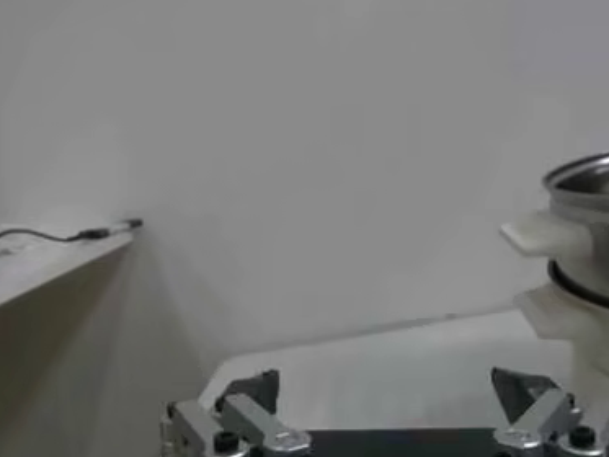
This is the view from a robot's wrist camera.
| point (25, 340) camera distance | 0.841 m |
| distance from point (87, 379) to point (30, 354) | 0.093 m |
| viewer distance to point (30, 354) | 0.845 m |
